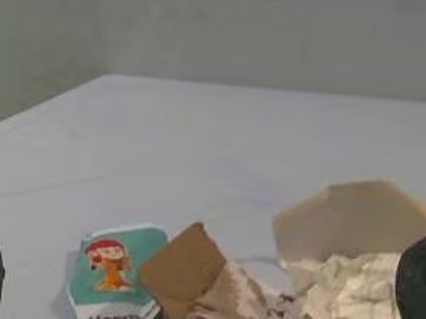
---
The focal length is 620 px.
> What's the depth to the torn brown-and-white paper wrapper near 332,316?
roughly 25.3 cm
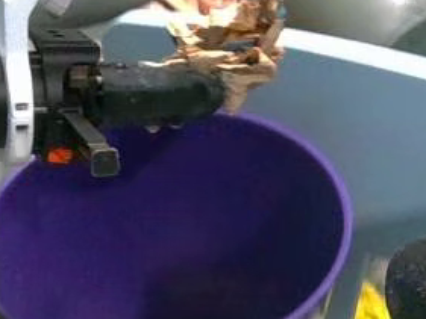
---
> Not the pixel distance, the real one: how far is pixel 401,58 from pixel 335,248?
roughly 17.2 cm
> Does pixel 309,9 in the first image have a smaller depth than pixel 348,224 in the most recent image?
no
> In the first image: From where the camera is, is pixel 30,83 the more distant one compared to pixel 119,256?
yes
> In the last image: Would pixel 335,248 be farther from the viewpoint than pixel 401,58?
no
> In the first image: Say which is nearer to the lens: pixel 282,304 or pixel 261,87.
pixel 282,304
